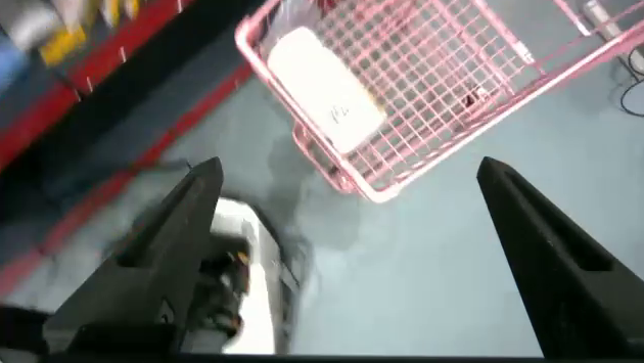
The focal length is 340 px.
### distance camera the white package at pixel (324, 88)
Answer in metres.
0.428

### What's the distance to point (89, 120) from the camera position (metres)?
1.064

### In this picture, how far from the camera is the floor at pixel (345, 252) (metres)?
1.153

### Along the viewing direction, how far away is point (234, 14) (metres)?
1.046

